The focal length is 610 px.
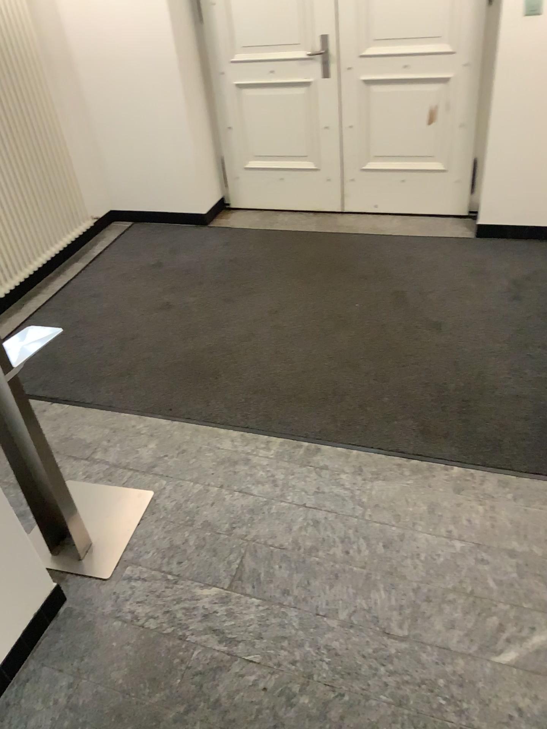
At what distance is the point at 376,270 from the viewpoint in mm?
3678

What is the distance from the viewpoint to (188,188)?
4.38 metres

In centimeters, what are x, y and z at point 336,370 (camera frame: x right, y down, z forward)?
(31, 7, 294)

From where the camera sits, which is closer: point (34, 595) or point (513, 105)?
point (34, 595)

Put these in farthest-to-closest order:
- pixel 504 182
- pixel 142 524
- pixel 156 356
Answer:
pixel 504 182 → pixel 156 356 → pixel 142 524

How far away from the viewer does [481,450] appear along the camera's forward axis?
2418 millimetres

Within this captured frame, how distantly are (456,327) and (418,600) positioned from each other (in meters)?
1.57

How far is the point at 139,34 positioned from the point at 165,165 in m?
0.83

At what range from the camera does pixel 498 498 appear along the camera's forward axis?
2.22m

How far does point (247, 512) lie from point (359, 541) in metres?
0.43

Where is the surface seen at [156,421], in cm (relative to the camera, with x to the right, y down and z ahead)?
(-53, 30, 277)

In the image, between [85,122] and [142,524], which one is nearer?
[142,524]

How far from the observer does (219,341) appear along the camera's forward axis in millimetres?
3240

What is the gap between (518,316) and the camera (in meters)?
3.13

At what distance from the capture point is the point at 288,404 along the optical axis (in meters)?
2.77

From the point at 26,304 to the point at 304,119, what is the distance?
7.18 ft

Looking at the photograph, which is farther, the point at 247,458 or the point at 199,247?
the point at 199,247

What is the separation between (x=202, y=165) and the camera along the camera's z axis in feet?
14.2

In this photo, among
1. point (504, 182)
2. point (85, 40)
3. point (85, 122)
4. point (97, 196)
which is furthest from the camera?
point (97, 196)

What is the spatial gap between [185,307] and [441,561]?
2.11 meters

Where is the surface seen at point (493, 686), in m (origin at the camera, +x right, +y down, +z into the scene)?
(0.63, 0.94, 1.72)

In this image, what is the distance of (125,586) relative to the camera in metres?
2.09

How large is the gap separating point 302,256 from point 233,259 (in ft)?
1.48
